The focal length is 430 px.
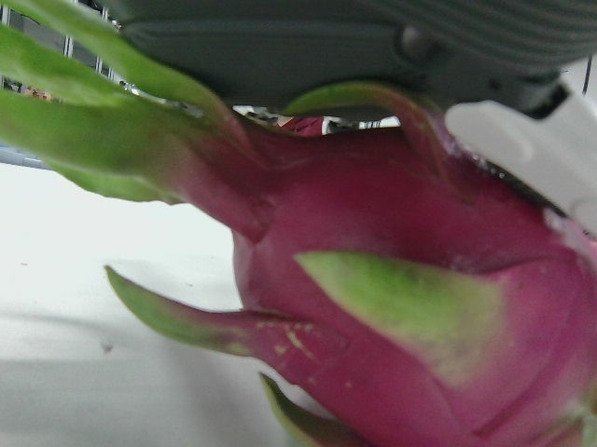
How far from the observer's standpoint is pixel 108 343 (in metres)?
0.164

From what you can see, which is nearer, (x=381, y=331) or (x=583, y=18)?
(x=583, y=18)

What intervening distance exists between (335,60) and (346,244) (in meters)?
0.036

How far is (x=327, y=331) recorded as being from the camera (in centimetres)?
9.2

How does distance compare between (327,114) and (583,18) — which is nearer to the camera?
(583,18)

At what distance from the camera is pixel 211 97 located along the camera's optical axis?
3.60 inches

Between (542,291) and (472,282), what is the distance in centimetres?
1.4

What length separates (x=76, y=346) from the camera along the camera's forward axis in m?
0.157

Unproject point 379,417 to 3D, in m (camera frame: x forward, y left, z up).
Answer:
(0.092, -0.017, -0.042)

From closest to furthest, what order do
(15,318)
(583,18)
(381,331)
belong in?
1. (583,18)
2. (381,331)
3. (15,318)

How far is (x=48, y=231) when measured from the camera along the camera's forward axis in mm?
275

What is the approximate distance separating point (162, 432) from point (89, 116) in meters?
0.091

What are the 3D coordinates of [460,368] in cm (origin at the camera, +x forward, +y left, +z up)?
(8.7, -3.3, -3.0)

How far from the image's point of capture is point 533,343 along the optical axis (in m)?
0.085

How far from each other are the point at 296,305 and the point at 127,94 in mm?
59

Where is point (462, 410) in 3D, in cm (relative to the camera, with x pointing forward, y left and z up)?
(9.0, -3.4, -4.0)

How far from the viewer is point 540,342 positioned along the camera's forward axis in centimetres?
8.6

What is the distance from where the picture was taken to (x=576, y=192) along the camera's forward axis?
0.077m

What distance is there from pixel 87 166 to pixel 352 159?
5.5cm

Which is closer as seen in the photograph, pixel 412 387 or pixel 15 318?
pixel 412 387

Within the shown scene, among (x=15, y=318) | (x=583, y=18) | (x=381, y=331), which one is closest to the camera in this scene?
(x=583, y=18)

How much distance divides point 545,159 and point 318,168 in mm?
43

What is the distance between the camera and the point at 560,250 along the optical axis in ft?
0.285
